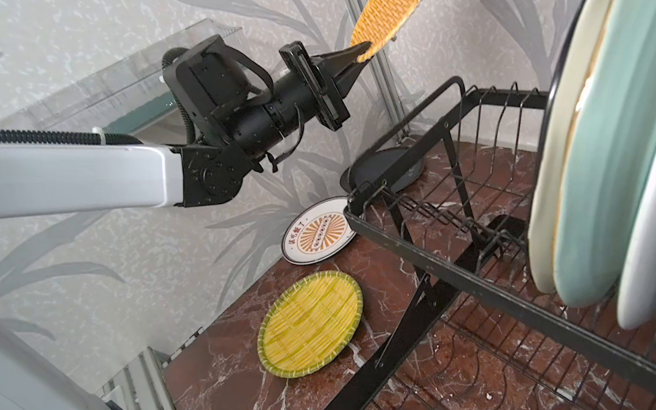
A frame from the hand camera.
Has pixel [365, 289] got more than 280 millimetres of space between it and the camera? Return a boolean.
true

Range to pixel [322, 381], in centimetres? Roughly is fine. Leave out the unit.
51

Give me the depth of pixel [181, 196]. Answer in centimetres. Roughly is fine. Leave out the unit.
40

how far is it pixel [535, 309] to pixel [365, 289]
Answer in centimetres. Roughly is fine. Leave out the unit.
43

